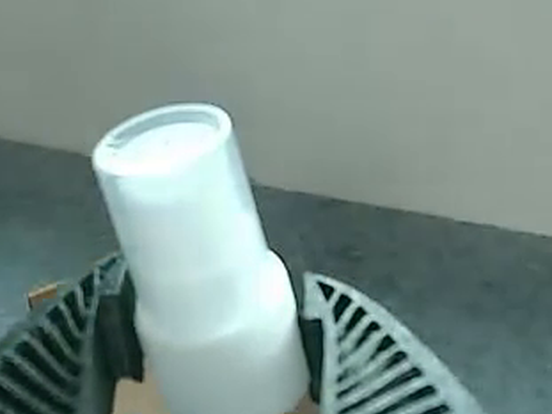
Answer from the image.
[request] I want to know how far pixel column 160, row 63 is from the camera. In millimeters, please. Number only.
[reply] 669
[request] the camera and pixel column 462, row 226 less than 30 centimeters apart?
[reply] no
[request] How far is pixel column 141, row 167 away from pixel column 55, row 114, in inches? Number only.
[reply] 27.4
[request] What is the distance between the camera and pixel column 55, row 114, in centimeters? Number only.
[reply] 76.8
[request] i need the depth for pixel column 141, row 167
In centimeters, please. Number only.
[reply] 10.6
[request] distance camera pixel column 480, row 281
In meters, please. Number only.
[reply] 0.554
